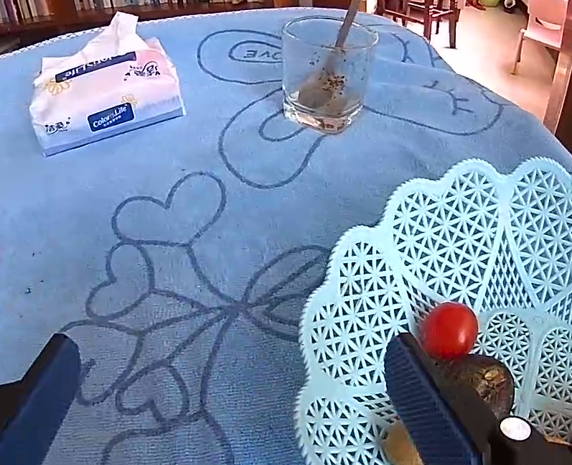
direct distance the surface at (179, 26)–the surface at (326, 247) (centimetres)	33.2
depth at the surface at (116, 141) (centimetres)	33.2
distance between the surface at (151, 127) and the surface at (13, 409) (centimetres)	30.4
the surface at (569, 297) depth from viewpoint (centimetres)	20.3
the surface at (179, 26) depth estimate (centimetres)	44.2
